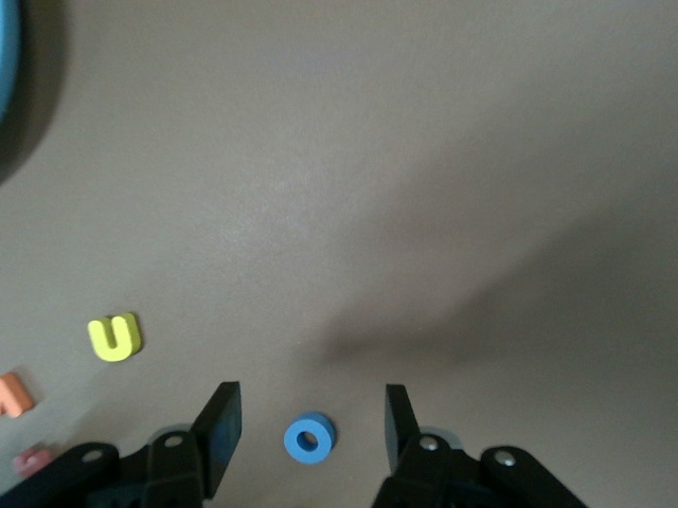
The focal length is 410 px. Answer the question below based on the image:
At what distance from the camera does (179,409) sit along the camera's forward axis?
22.9 cm

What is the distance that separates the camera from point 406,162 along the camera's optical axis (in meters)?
0.194

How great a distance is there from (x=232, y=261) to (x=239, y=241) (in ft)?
0.038

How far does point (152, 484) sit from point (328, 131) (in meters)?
0.158

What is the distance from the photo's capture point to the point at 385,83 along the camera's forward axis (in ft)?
0.625

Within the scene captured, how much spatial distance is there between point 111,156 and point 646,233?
0.866 ft

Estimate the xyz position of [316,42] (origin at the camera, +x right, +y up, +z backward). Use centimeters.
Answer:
(-1.2, 10.1, -19.3)

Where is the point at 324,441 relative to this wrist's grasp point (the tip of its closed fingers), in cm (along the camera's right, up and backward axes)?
(0.2, -3.6, -4.6)

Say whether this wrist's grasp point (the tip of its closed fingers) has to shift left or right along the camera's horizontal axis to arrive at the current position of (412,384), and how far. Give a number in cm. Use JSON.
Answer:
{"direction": "right", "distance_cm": 4.7}

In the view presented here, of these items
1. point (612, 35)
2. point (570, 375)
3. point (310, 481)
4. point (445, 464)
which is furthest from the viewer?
point (310, 481)

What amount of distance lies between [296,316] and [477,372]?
95mm

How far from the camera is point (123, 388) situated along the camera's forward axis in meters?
0.233

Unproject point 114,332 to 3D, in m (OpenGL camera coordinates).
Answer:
(-0.122, -0.042, -0.220)

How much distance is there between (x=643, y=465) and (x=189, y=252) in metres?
0.248

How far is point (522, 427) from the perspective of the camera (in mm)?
201

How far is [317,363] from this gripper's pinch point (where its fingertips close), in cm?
5.0

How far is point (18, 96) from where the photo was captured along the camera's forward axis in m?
0.218

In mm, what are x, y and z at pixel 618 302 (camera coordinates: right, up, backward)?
(127, -21, -187)

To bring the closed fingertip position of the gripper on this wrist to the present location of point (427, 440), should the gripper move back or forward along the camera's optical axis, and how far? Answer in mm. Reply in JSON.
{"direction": "back", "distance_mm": 50}

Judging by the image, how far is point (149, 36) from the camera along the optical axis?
0.204 meters

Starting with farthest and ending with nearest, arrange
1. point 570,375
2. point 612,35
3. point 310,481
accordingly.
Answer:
point 310,481 > point 570,375 > point 612,35

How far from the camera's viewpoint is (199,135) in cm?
20.7

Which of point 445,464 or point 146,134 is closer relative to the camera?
point 445,464

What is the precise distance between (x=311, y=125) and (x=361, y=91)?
0.028 metres

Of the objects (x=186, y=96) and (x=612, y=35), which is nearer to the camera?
(x=612, y=35)

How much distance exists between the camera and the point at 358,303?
0.206 m

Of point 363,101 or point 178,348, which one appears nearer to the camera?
point 363,101
